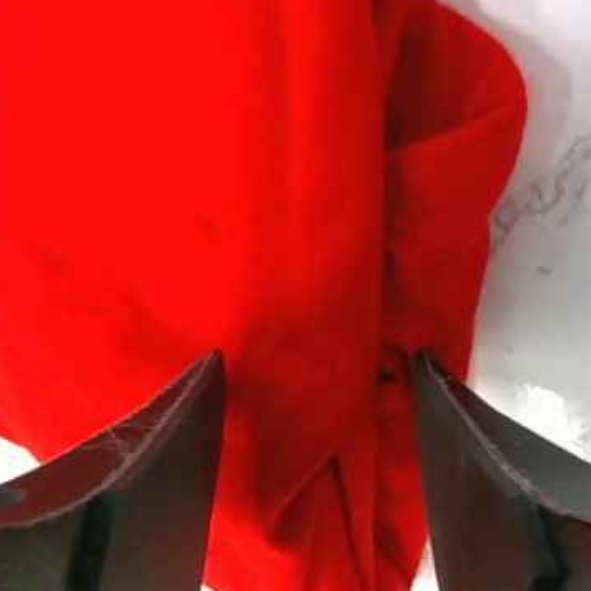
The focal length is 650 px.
Need to know: does aligning with the red cloth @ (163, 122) require a leftward move of the jaws? Reply YES or NO.
YES

How far ahead of the fingertips is the red cloth, measured along the gripper's pointing direction? I need it in centimetres.
Roughly 5.1 centimetres.

